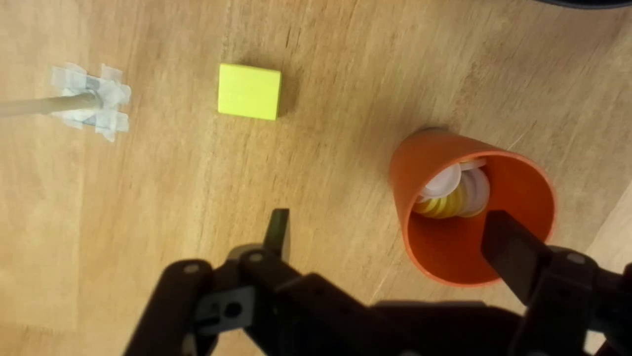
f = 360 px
farther from lens, point (597,252) or point (452,48) ... point (597,252)
farther from lens, point (420,327) or the tapered orange-red plastic cup @ (449,242) ... tapered orange-red plastic cup @ (449,242)
farther from lens, point (455,136) or point (245,281) ... point (455,136)
farther from lens, point (328,66) or point (423,158) ... point (328,66)
